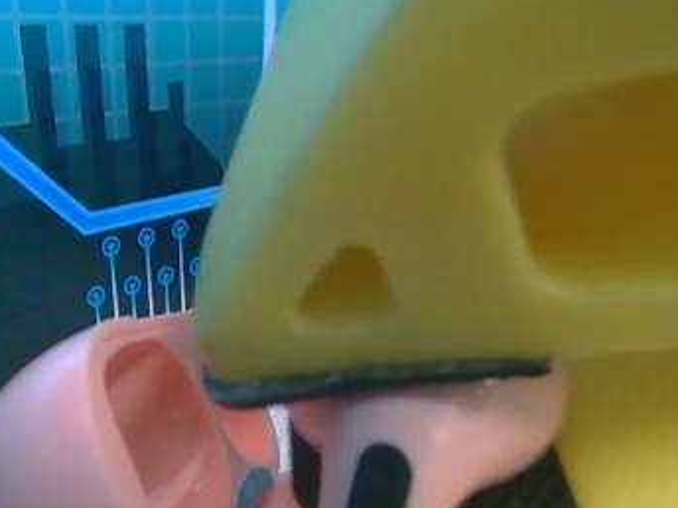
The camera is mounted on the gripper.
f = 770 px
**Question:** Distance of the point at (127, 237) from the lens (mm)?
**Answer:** 643 mm

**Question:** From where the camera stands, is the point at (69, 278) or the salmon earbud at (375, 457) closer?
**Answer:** the salmon earbud at (375, 457)

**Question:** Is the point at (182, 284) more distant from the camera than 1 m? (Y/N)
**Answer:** N

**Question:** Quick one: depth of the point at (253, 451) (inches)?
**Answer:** 3.1 in

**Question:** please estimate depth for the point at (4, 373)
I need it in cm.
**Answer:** 57.5 cm

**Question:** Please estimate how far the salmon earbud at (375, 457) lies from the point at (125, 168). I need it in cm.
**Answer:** 61.5 cm

